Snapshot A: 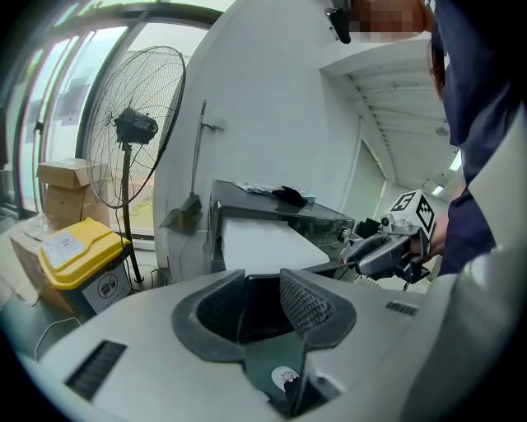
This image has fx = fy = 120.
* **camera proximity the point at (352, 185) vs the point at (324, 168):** point at (324, 168)
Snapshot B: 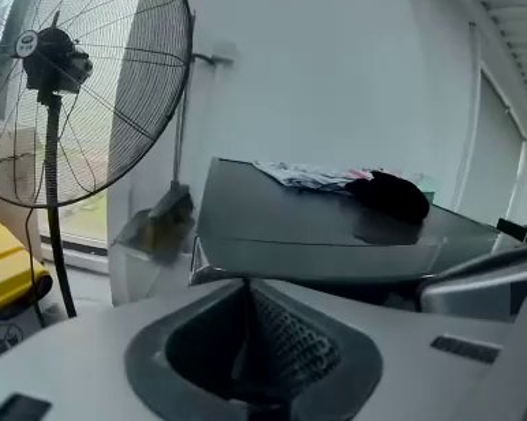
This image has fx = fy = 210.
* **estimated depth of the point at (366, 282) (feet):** 0.4
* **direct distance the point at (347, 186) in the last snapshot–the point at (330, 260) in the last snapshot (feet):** 0.8
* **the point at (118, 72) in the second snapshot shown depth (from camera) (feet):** 1.9
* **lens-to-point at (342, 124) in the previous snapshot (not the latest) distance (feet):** 4.6
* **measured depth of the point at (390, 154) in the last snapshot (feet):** 3.5
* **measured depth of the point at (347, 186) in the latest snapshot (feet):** 1.2
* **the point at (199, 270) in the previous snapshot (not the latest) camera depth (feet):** 2.8
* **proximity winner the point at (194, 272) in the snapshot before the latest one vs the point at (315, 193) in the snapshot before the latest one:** point at (194, 272) in the snapshot before the latest one
